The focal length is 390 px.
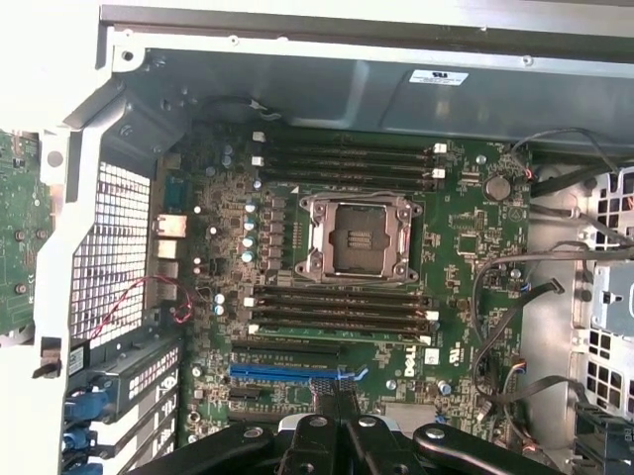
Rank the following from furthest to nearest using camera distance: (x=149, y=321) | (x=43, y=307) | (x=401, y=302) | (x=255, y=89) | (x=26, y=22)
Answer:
(x=26, y=22) > (x=401, y=302) > (x=149, y=321) > (x=255, y=89) > (x=43, y=307)

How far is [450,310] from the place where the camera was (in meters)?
0.331

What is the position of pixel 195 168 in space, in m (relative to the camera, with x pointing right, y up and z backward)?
(-0.103, 0.063, -0.334)

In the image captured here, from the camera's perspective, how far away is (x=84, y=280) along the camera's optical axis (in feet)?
0.709

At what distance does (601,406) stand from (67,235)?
1.327 ft

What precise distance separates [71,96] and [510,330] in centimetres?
34.8

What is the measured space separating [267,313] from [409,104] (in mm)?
197

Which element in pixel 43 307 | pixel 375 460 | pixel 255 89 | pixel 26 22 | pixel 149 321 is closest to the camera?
pixel 375 460

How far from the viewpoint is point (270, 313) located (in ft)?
1.080

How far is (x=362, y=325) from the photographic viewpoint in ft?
1.080

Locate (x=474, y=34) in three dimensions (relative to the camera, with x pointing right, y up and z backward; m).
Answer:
(0.074, 0.097, -0.180)

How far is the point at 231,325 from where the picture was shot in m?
0.333

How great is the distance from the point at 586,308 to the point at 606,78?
0.734 feet

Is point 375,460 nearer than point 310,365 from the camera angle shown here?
Yes

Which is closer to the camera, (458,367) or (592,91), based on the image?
(592,91)

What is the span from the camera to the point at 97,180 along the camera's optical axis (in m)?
0.199

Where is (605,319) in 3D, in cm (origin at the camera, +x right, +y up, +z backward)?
(18.8, -5.0, -25.0)

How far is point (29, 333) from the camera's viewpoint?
12.15 inches

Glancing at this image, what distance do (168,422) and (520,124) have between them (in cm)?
36.0

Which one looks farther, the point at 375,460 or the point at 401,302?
the point at 401,302

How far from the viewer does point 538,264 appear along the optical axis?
33.4 cm

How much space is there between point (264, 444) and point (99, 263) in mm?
183

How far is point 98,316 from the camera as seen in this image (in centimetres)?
23.1
